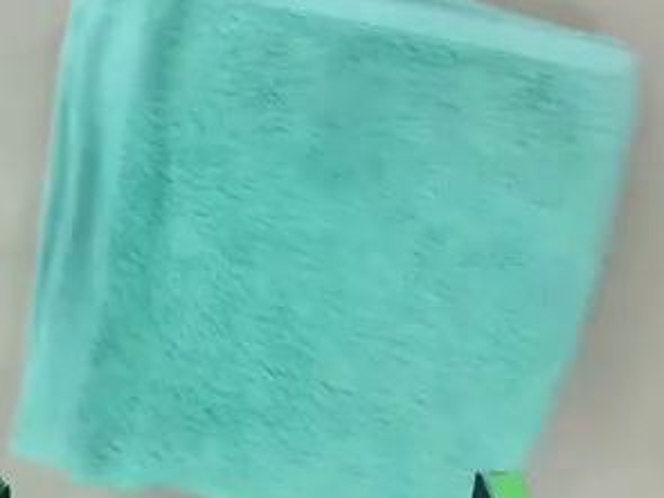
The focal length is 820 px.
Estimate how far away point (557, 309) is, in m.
0.227
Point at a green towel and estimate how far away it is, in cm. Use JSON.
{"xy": [329, 262], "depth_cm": 25.3}
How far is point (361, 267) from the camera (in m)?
0.249
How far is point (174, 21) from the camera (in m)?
0.251
